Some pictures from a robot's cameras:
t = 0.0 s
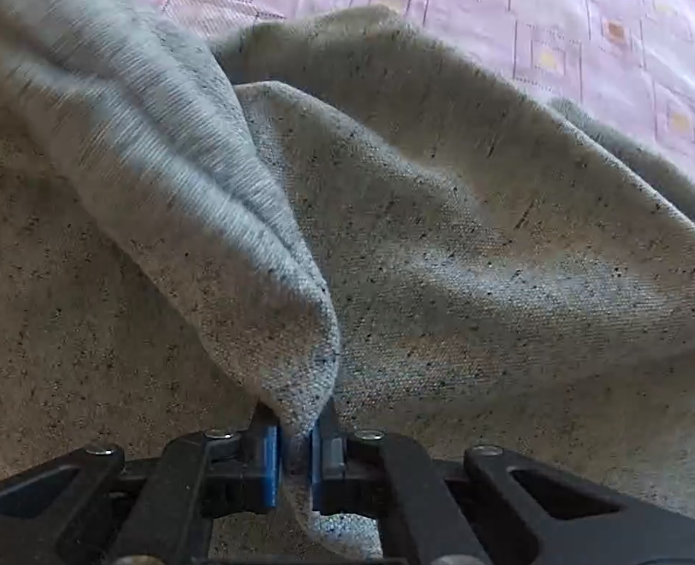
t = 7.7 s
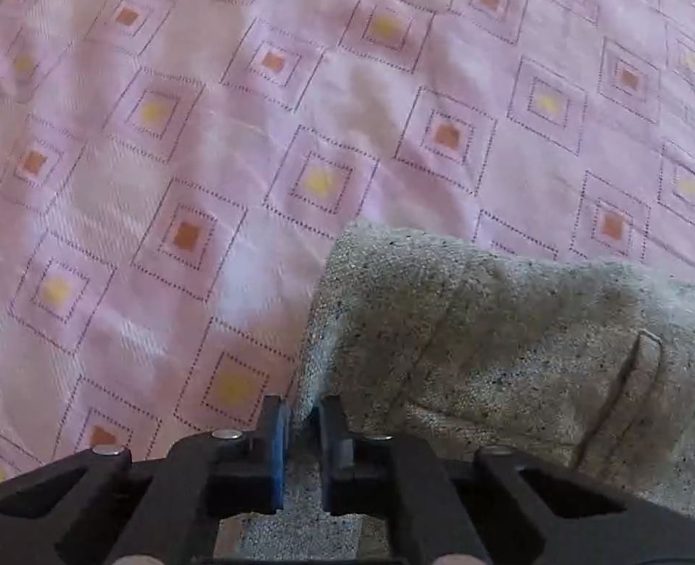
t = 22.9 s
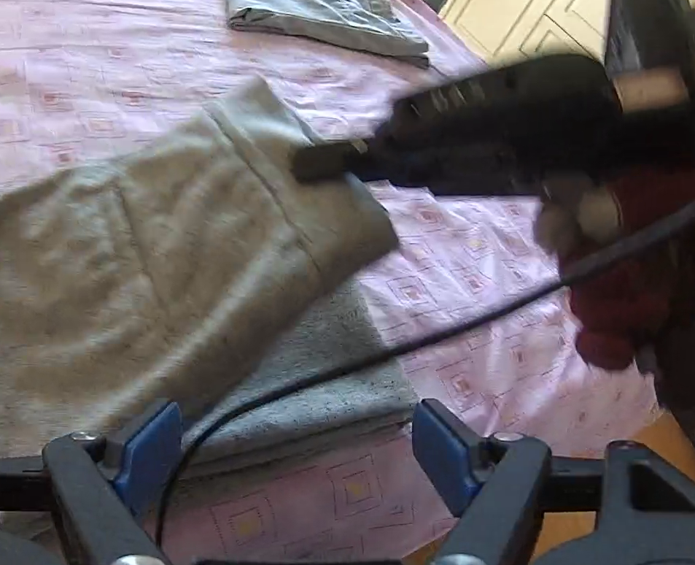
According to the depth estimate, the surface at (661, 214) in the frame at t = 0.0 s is 17cm from the camera.
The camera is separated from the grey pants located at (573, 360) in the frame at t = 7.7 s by 16cm.
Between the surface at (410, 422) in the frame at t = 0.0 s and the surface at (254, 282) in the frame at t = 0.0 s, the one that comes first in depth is the surface at (254, 282) in the frame at t = 0.0 s.
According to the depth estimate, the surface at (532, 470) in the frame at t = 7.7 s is 9cm from the camera.
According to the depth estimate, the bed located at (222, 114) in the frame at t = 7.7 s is 22cm from the camera.
